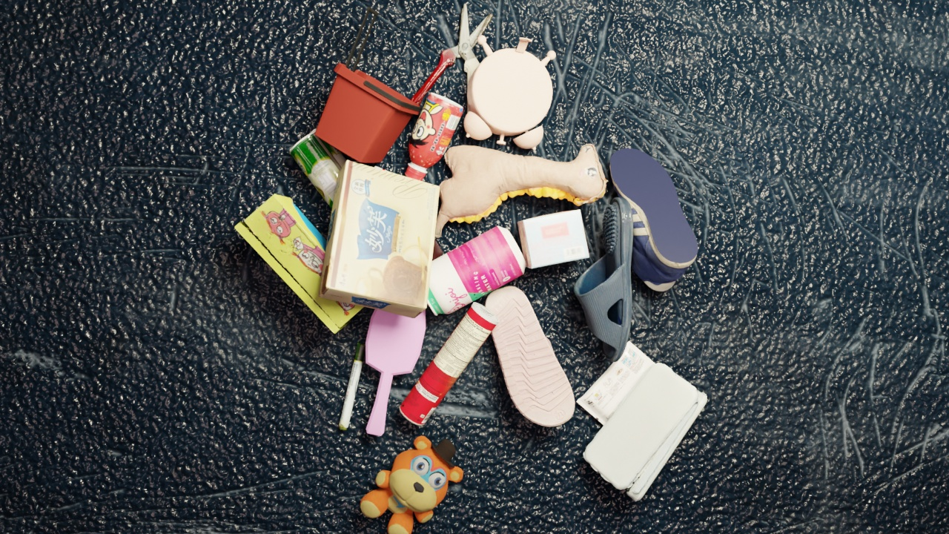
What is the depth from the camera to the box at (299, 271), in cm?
106.4
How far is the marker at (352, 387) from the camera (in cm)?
112.6
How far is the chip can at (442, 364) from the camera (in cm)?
109.6
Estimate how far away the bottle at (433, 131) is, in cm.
108.8
